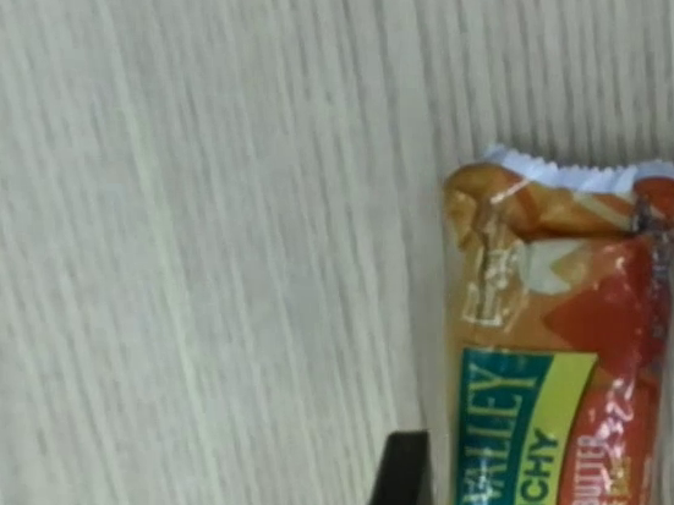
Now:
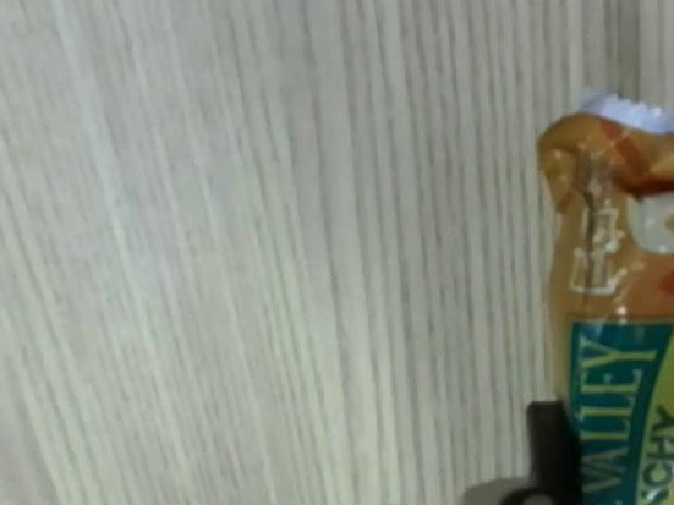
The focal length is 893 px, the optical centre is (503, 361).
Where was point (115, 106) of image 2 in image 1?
[190, 237]
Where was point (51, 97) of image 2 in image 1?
[123, 230]
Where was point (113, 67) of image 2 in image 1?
[190, 196]
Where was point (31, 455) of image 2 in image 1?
out of view
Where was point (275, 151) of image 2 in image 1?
[361, 277]
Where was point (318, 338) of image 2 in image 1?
hidden
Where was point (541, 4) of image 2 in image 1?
[648, 110]
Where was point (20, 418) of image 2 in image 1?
out of view
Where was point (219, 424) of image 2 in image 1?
out of view
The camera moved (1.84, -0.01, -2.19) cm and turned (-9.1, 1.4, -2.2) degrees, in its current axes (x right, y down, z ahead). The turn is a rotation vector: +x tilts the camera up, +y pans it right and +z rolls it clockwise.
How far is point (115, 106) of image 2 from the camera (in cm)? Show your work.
Match in image 1: (190, 237)
Lens distortion: small
Corrected for the turn = (190, 237) rotated by (9.1, -1.4, 2.2) degrees = (161, 73)
Shift in x = 161 - 115 = 46 px
Pixels from centre = 161 - 503 = -342 px
Depth = (focal length * move right - pixels from centre * move ahead) / shift = (893 * 1.84 - (-342) * (-2.19)) / 46 = (1643.12 - 748.98) / 46 = 894.14 / 46 = 19.4 cm
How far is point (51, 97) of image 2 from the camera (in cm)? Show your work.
Match in image 1: (123, 230)
Lens distortion: small
Corrected for the turn = (123, 230) rotated by (9.1, -1.4, 2.2) degrees = (90, 62)
Shift in x = 90 - 51 = 39 px
Pixels from centre = 90 - 503 = -413 px
Depth = (focal length * move right - pixels from centre * move ahead) / shift = (893 * 1.84 - (-413) * (-2.19)) / 39 = (1643.12 - 904.47) / 39 = 738.65 / 39 = 18.9 cm
